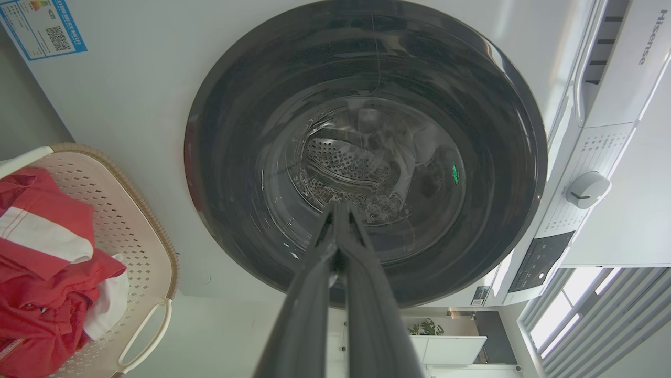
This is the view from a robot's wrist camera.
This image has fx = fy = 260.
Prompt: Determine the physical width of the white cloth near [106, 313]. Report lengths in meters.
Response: 0.045 meters.

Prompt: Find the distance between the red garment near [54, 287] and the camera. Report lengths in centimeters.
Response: 31.8 centimeters.

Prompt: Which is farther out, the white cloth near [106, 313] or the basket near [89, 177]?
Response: The white cloth.

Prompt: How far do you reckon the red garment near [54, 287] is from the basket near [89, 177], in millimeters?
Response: 153 millimeters.

